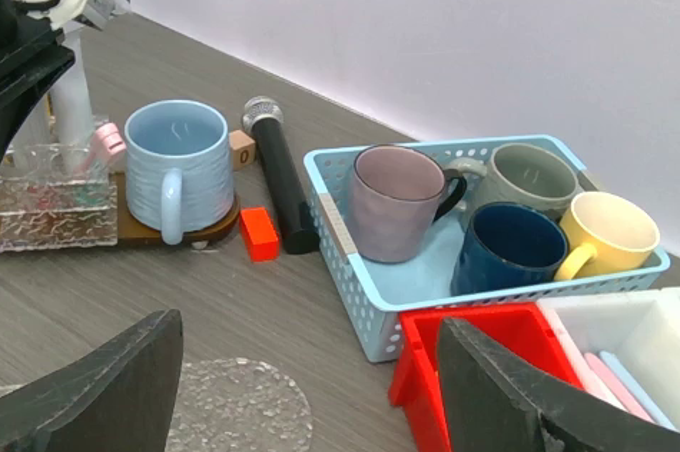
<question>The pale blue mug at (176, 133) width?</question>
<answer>9.2 cm</answer>
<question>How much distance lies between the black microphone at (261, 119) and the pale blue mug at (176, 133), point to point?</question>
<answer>13.6 cm</answer>
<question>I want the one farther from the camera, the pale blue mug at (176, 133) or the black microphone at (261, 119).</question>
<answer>the black microphone</answer>
